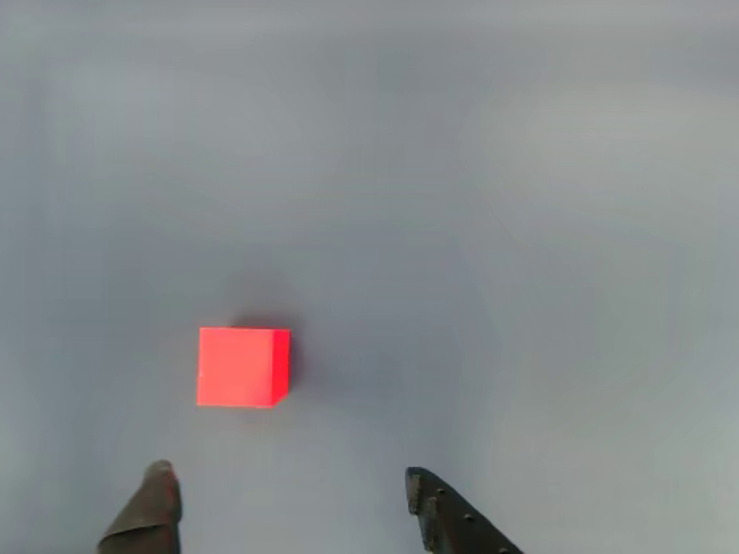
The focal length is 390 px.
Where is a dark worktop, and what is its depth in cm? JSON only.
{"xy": [551, 233], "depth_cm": 16.1}
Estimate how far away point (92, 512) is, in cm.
18.7
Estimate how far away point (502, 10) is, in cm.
15.9
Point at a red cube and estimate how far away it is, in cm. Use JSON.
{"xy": [241, 366], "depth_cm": 14.8}
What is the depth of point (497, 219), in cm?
16.2
